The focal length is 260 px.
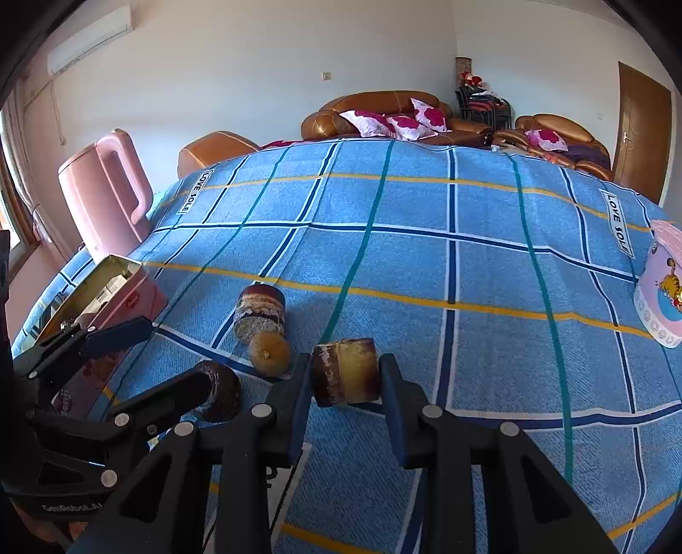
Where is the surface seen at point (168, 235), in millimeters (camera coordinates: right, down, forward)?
(-269, -89, 328)

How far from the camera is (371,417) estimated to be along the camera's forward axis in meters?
0.125

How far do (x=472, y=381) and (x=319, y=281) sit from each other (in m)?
0.134

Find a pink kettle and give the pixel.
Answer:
(106, 191)

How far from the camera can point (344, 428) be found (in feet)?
0.401

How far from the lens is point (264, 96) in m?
1.794

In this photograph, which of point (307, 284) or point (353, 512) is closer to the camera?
point (353, 512)

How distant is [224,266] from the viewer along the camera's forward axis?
0.793 feet

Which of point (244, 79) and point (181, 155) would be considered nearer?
point (181, 155)

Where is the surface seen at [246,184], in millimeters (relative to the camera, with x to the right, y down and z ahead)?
(-139, -155, 333)

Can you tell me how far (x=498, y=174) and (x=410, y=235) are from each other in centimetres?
14.0

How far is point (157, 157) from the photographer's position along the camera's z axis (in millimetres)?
1557

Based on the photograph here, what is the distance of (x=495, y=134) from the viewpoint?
2.293 metres

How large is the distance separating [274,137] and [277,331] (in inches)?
99.42

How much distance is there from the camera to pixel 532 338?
137mm

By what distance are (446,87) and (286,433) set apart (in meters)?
4.334

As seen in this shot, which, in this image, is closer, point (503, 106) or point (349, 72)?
point (349, 72)

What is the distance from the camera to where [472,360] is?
0.138m
